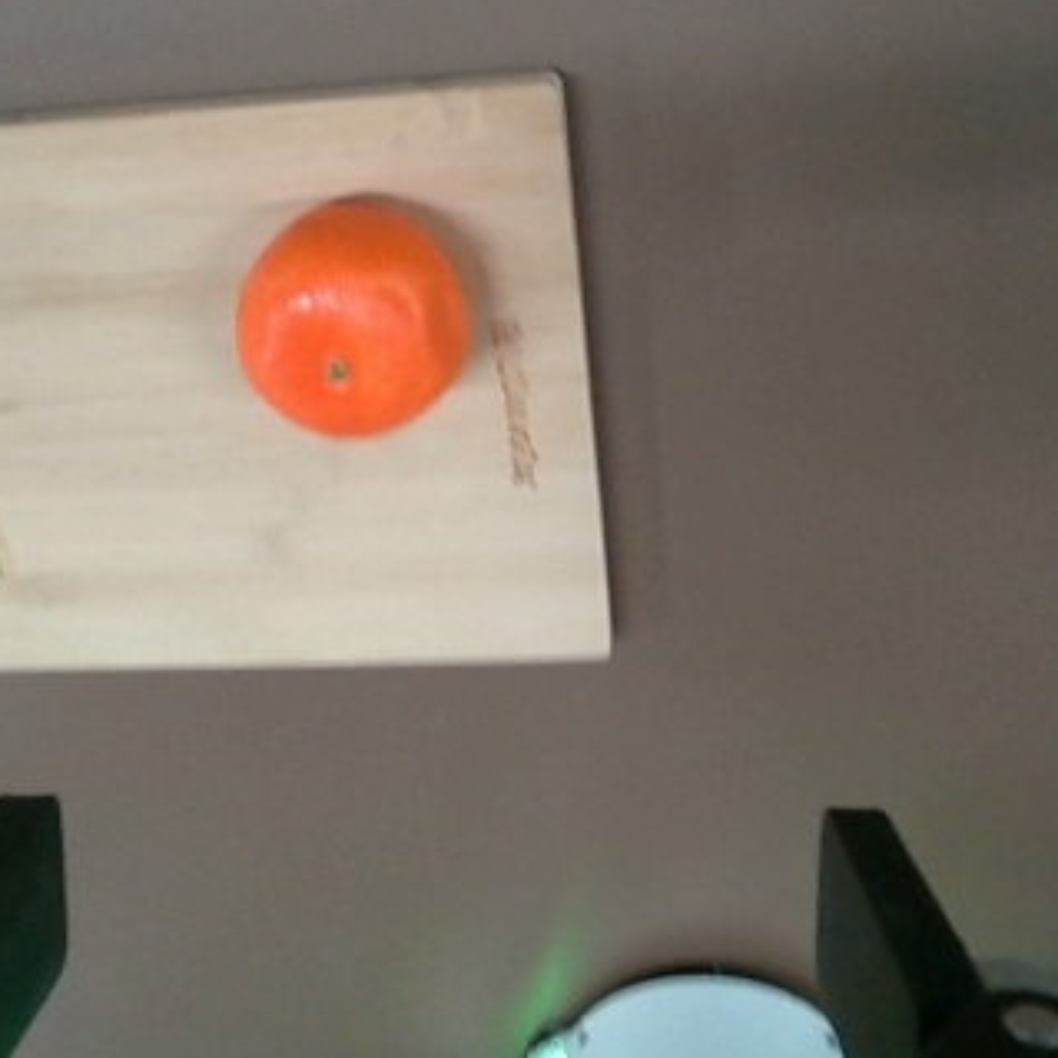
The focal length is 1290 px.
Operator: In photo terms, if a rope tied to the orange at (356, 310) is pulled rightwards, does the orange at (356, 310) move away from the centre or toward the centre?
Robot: toward the centre
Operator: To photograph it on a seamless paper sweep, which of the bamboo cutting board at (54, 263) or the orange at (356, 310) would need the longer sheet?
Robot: the bamboo cutting board
